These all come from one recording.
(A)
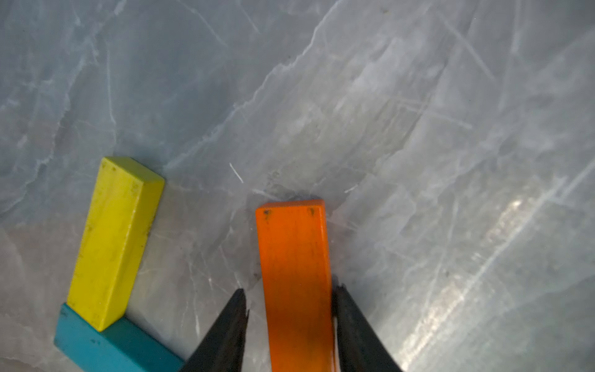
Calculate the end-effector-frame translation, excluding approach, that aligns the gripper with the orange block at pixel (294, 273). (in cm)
right 0.1, up 1.8
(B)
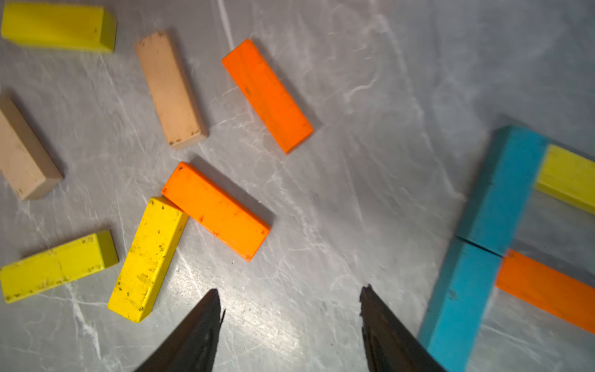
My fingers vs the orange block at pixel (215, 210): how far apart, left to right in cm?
left 6.1
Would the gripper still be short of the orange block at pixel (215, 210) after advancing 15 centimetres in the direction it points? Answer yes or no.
no
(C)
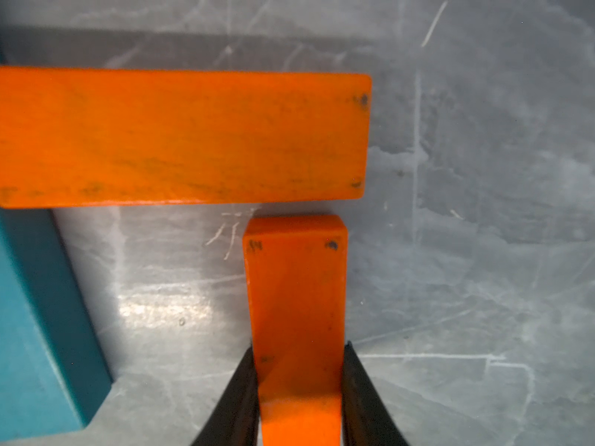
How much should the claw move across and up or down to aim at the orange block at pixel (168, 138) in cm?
left 3.2, up 7.7
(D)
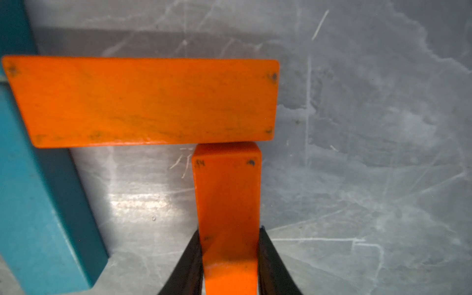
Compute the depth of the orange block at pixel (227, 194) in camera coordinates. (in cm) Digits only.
7.2
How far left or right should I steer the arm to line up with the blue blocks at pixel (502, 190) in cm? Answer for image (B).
right 15.7
